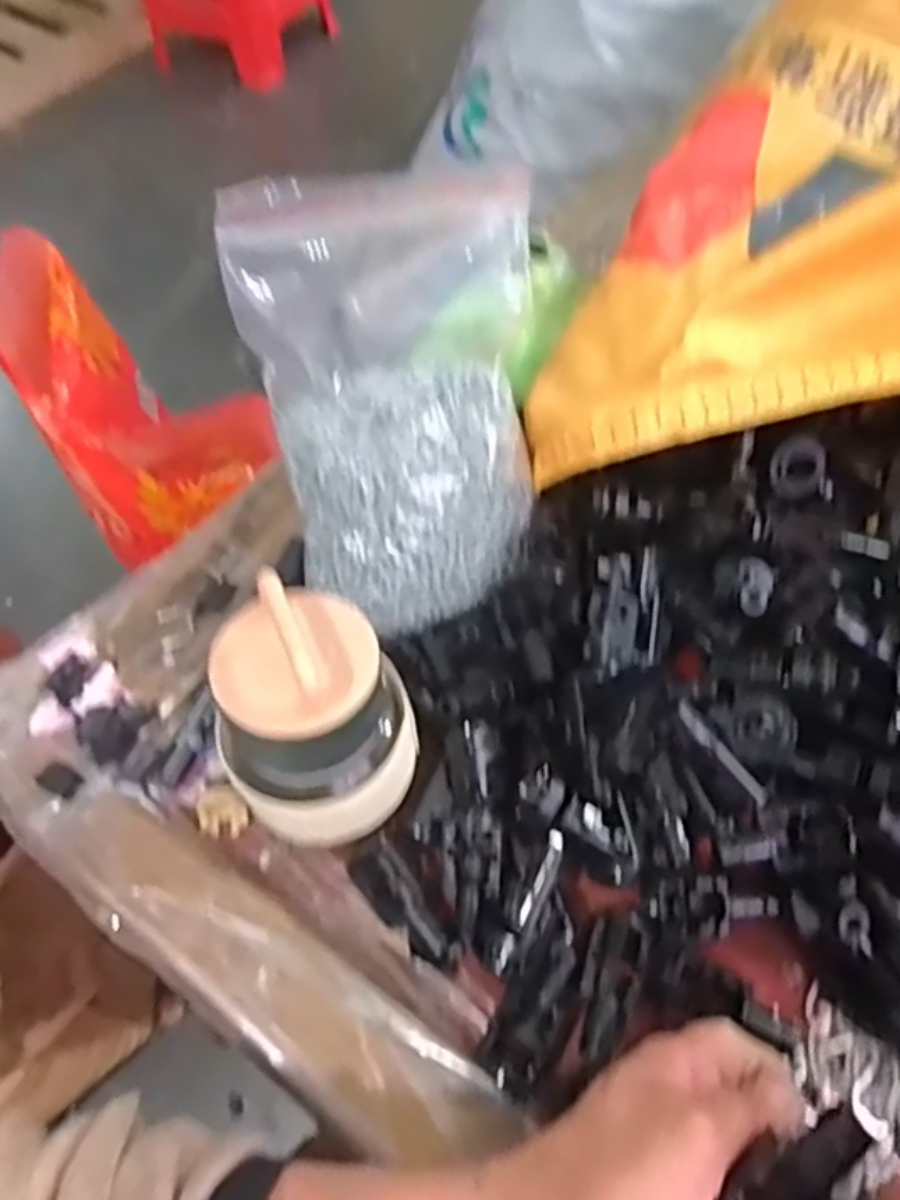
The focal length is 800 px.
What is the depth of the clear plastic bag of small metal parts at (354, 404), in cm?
36.8
